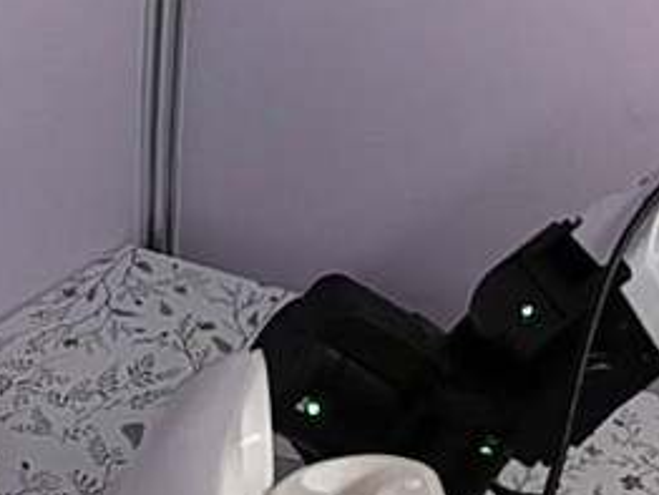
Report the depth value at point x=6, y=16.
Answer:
Looks like 0.661 m.
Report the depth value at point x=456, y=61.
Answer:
Looks like 0.767 m.
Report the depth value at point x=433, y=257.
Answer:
Looks like 0.843 m.
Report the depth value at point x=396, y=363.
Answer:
Looks like 0.348 m.
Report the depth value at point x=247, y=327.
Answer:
Looks like 0.787 m.
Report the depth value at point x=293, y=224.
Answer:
Looks like 0.897 m.
